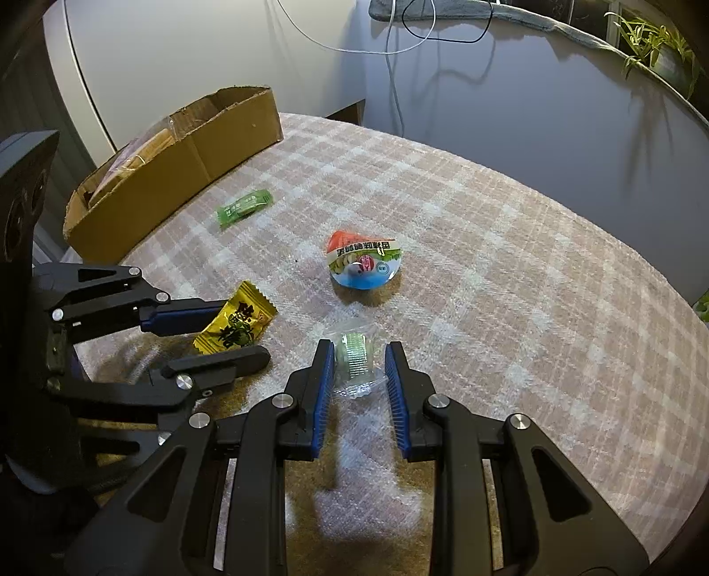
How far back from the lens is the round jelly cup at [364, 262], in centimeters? about 14 centimeters
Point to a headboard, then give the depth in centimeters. I don't see the headboard anywhere in the frame.
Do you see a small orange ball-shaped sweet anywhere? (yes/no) no
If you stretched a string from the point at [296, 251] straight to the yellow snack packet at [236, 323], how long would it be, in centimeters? about 6 centimeters
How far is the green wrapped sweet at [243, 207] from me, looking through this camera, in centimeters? about 20 centimeters
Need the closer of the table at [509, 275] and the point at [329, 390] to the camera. the point at [329, 390]
